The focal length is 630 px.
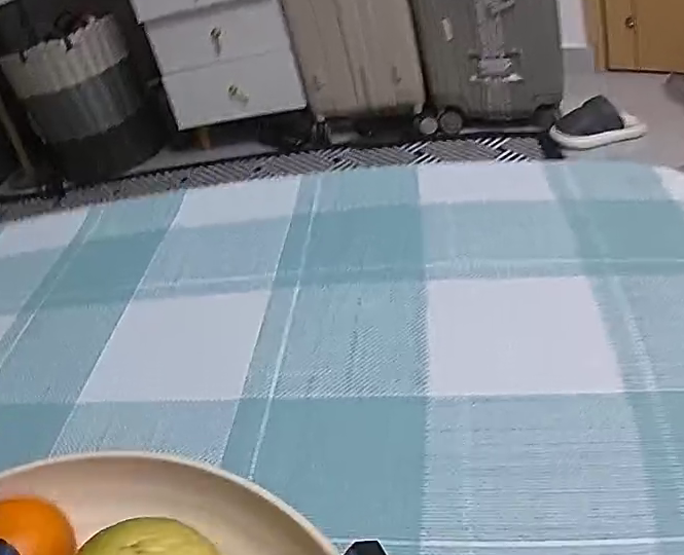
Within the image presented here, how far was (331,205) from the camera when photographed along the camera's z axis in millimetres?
364

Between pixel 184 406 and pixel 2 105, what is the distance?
178.2 cm

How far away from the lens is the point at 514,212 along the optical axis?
0.331 metres

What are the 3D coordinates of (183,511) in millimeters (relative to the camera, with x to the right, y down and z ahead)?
(-47, 71, 179)

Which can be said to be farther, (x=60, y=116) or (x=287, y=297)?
(x=60, y=116)

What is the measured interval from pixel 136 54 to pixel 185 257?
1.513 meters

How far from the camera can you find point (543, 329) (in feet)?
0.835

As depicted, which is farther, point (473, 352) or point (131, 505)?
point (473, 352)

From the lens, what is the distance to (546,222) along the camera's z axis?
1.048 feet

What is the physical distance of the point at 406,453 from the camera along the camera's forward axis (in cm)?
21.1

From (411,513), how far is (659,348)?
12.8 cm

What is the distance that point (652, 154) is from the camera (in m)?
1.369

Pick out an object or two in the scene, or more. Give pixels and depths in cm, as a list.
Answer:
- orange (38, 548): 15.3 cm

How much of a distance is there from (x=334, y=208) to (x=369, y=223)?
29 millimetres

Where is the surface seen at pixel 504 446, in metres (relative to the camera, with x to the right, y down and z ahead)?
(0.058, 0.055, 0.208)

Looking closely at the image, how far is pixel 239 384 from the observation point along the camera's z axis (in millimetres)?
250

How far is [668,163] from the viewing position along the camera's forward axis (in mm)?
1321

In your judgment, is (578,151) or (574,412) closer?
(574,412)
